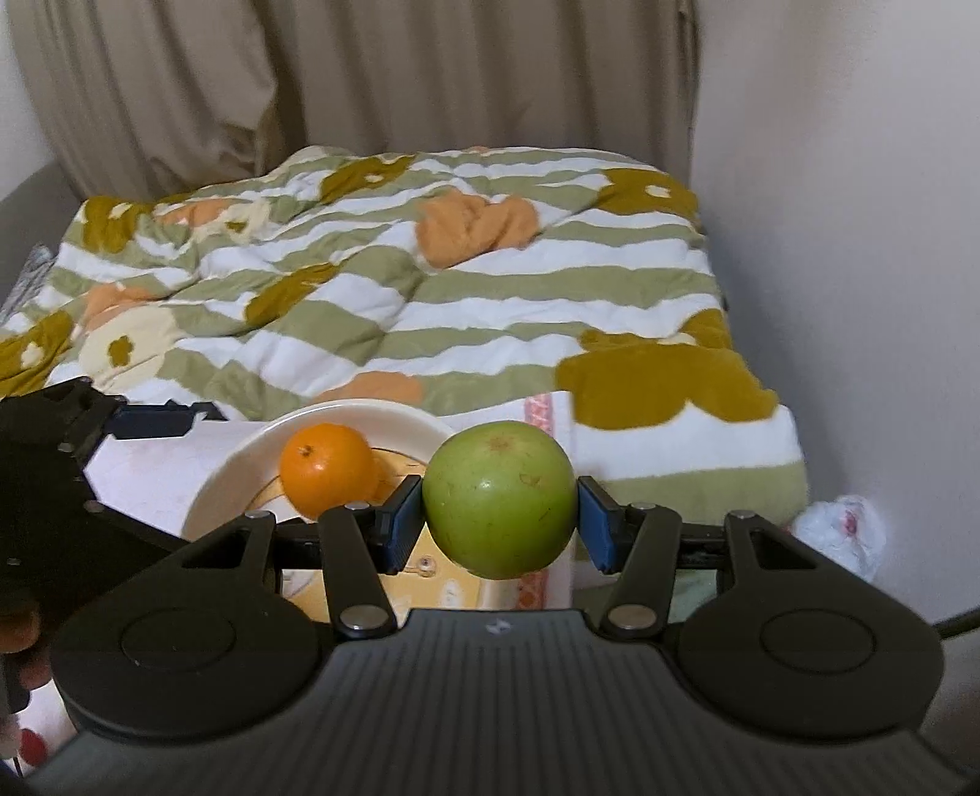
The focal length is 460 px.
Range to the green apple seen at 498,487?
I'd say 0.118 m.
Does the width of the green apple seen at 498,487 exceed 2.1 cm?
yes
